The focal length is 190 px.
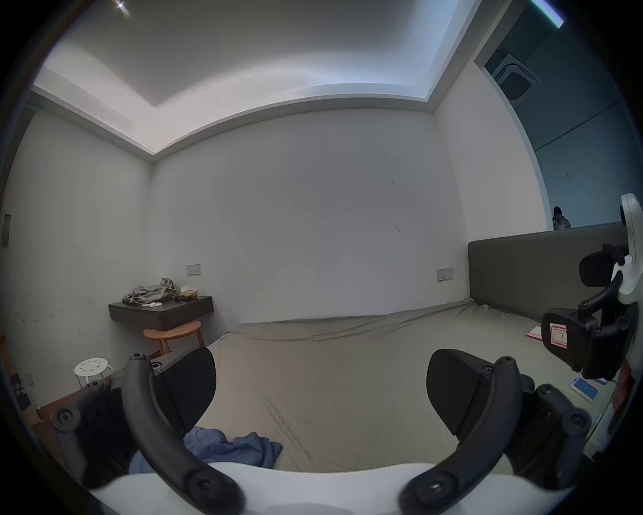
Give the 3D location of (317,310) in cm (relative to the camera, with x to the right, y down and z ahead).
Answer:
(-3.4, 40.6, 143.2)

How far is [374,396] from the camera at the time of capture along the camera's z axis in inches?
20.41

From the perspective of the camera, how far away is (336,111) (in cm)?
143.2

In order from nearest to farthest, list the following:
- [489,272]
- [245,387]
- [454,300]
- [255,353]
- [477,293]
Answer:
[245,387] < [255,353] < [489,272] < [477,293] < [454,300]

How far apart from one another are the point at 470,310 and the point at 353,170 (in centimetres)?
141.4

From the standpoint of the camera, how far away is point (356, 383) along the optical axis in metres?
0.613

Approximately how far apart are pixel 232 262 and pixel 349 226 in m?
0.991

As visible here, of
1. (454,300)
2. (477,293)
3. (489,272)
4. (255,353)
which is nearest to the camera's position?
(255,353)

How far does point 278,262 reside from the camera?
1.454m

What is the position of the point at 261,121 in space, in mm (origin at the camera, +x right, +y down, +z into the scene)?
(-588, -1325, 1479)

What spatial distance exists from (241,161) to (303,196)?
2.297ft

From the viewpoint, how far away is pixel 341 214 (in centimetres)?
142.6

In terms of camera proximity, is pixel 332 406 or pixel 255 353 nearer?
pixel 332 406

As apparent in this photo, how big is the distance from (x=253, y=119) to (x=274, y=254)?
4.335 ft

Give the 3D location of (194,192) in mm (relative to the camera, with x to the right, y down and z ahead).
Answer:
(-1244, -639, 1513)

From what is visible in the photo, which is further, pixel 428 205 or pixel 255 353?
pixel 428 205

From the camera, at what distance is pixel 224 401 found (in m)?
0.500

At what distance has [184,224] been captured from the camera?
4.975 ft

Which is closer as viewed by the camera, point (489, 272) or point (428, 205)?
point (489, 272)

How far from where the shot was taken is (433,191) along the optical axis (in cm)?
137.7

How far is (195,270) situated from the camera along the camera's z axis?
1504mm

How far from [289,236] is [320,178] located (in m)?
0.533

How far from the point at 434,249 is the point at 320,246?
3.039ft
